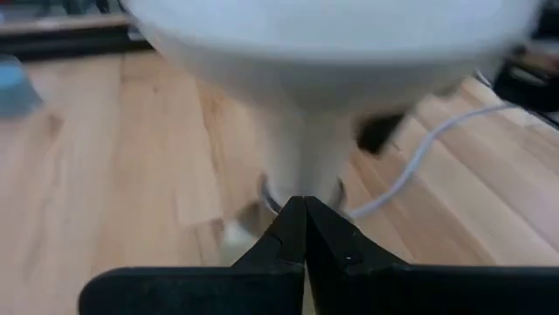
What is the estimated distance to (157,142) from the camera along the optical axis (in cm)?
27.4

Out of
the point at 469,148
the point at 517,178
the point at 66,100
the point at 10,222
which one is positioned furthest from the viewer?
the point at 66,100

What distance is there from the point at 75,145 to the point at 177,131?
0.09m

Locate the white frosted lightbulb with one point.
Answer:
[332, 52]

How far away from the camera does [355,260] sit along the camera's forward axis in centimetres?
6.0

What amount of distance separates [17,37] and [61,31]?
0.05 metres

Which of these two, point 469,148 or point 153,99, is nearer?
point 469,148

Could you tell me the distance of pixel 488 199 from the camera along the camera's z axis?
232mm

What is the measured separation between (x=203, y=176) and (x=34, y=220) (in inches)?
4.91

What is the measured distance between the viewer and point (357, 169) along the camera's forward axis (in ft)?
0.83

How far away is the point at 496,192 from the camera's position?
23.8 centimetres

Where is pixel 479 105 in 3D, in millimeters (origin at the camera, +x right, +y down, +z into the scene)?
(236, -66, 335)

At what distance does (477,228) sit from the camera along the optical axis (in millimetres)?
212

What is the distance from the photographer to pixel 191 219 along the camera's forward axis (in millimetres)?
212

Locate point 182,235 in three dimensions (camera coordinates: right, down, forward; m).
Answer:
(-0.071, 0.054, 0.202)

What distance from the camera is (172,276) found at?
34mm
